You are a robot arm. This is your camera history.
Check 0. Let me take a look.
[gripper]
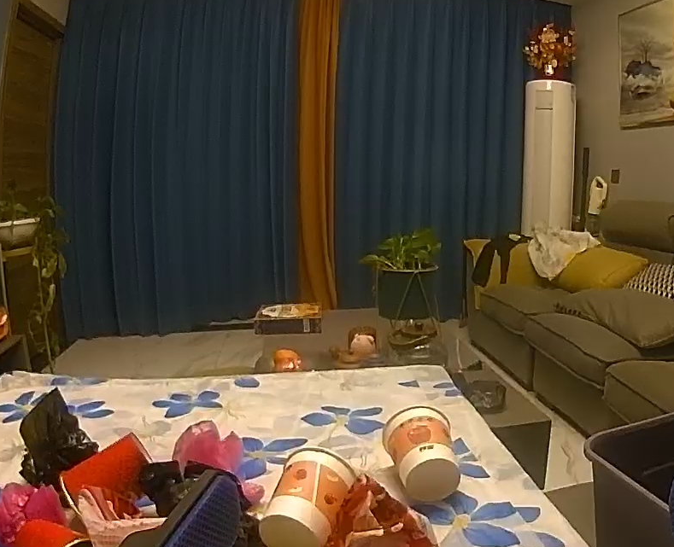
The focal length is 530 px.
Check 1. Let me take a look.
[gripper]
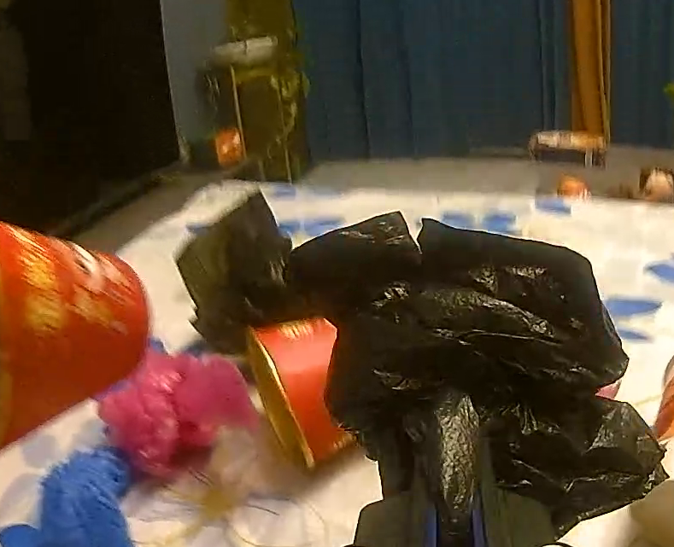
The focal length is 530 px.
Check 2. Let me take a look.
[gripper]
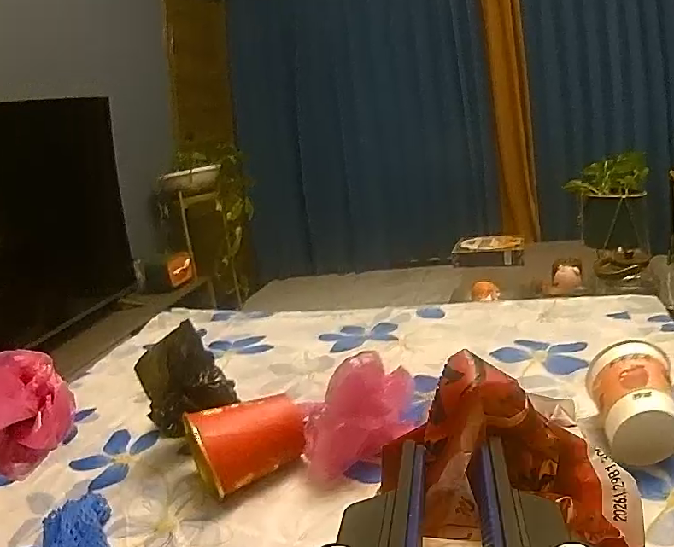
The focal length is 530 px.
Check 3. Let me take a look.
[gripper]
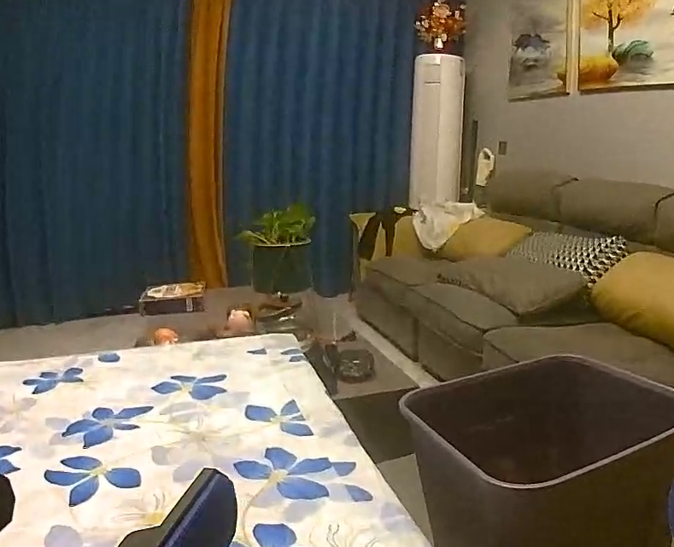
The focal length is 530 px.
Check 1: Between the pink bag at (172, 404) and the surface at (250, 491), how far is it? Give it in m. About 0.06 meters, straight-line.
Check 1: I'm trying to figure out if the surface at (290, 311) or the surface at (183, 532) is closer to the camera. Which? The nearer one is the surface at (183, 532).
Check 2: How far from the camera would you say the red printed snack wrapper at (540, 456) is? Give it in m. 0.12 meters or so.
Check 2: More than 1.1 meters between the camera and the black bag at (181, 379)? No.
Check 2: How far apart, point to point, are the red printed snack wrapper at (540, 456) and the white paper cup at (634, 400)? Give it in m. Approximately 0.25 meters.
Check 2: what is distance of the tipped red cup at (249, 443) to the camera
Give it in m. The tipped red cup at (249, 443) sits about 0.37 meters away.
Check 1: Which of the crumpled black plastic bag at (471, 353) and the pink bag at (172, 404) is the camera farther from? the pink bag
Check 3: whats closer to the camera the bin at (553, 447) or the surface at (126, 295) Going with the bin at (553, 447).
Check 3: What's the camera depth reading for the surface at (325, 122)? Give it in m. Roughly 3.59 meters from the viewpoint.
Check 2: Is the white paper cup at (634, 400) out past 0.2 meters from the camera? Yes.
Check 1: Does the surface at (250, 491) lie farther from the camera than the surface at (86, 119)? No.
